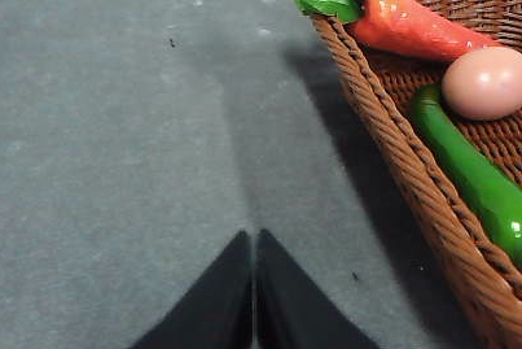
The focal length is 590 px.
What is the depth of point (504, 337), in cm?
20.8
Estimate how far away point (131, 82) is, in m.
0.42
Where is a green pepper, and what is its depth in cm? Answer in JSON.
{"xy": [513, 219], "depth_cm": 25.3}
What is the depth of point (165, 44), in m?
0.47
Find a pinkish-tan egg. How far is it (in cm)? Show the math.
Location: (487, 83)
Edge pixels: (483, 48), (494, 119)
Span in pixels = √((494 - 483)² + (119 - 48)²) = 72 px
Real span ≈ 4.3 cm
Depth = focal length · real span / span in pixels = 590 · 4.3 / 72 = 35.2 cm
